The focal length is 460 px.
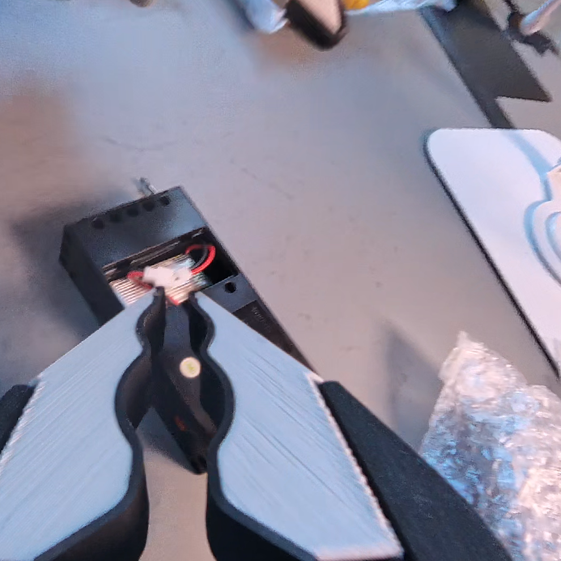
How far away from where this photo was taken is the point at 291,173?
0.907 ft

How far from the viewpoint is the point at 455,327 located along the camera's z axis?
276 millimetres

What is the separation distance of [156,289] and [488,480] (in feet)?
0.493

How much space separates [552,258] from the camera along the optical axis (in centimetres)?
34.3

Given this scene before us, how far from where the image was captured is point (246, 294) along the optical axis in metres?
0.181

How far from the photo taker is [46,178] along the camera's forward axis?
0.636 ft

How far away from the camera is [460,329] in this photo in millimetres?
277

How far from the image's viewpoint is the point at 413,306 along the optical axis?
0.881 ft

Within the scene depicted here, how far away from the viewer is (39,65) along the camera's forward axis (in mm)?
226

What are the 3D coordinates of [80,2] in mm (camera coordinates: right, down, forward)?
(-117, -156, 264)

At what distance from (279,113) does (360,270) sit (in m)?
0.112

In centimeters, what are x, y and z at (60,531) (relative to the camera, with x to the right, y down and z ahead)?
(-3.2, 3.6, 5.7)

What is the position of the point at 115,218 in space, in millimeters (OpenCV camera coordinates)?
(-65, -23, 171)

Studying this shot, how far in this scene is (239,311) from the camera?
0.177 metres
